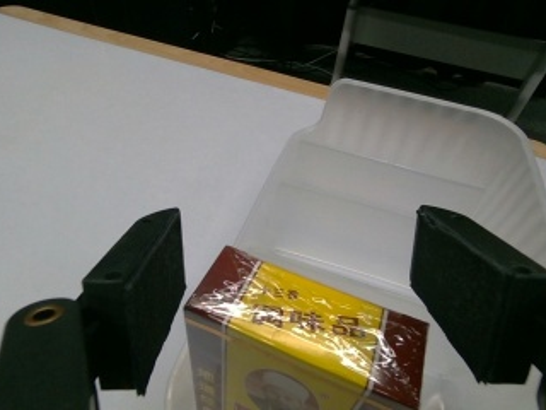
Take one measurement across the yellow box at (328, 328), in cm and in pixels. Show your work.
Physical size ≈ 6.2 cm
Edges: (188, 328), (427, 328)
Size in pixels = 427 − 188 = 239 px
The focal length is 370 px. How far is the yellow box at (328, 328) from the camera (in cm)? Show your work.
Distance from the camera = focal length × physical size / size in pixels = 370 × 6.2 / 239 = 9.6 cm
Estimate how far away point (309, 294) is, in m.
0.10
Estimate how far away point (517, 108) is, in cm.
156.0
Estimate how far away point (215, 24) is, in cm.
190.3
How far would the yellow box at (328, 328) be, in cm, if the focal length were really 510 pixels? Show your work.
Distance from the camera = focal length × physical size / size in pixels = 510 × 6.2 / 239 = 13.2 cm
